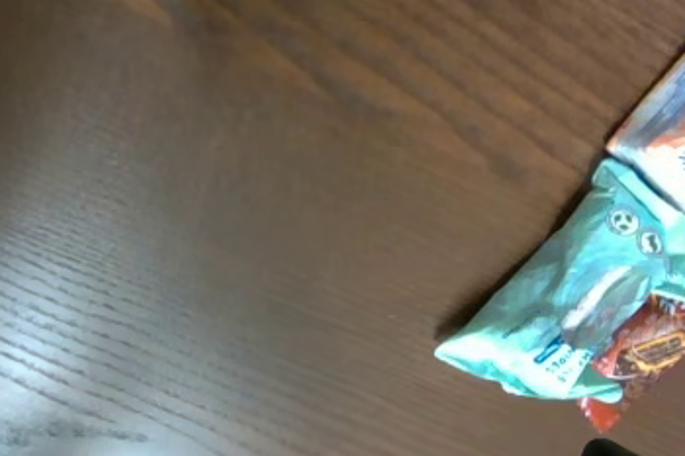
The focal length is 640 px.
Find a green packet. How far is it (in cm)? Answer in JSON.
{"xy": [625, 255], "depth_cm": 28.1}
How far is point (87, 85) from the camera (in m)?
0.273
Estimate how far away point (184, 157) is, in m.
0.285
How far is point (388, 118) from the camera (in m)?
0.293
